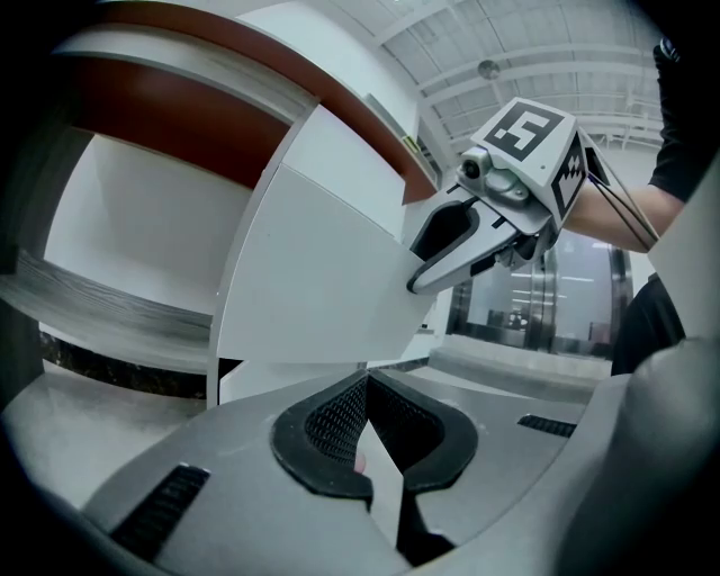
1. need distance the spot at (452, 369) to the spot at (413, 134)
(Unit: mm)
about 1967 millimeters
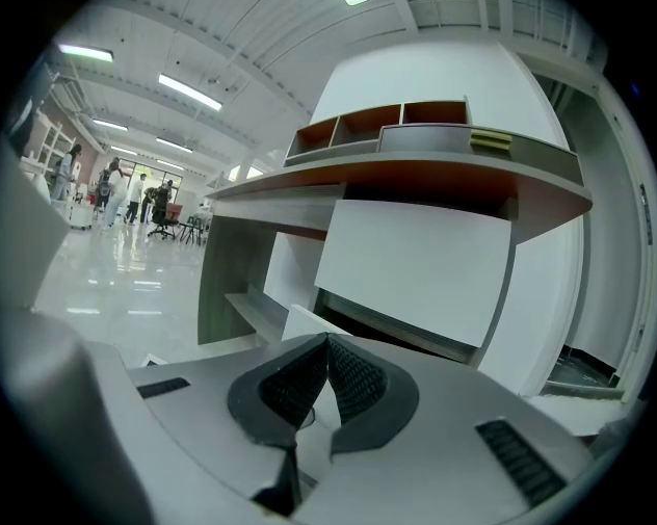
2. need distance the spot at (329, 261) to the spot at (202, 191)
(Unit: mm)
about 5231 millimeters
